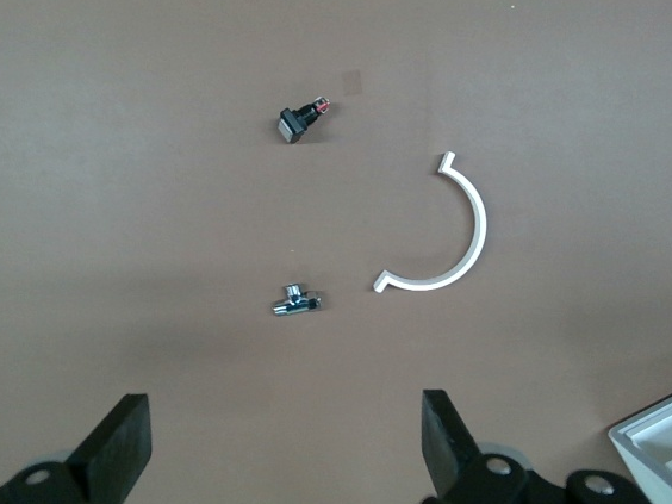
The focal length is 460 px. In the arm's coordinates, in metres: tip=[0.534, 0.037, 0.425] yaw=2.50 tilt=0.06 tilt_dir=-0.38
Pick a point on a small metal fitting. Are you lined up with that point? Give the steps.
Small metal fitting: pixel (298, 300)
Spot straight below the gripper: (327, 241)
Gap right in the image ≈ -0.037 m
Gap up in the image ≈ -0.073 m
Image right, in the arm's axes = (cos(yaw), sin(yaw)) = (cos(2.50), sin(2.50)) = (-0.801, 0.598)
Image up, in the arm's axes = (-sin(yaw), cos(yaw)) = (-0.598, -0.801)
Move = gap right · image right + gap up · image up = -0.037 · (-0.801, 0.598) + (-0.073) · (-0.598, -0.801) = (0.073, 0.036) m
New position = tip + move = (0.534, 0.037) + (0.073, 0.036) = (0.607, 0.073) m
Length of the move = √(0.073² + 0.036²) = 0.081 m
Lined up (within 0.02 m)? 0.081 ≥ 0.02, so no
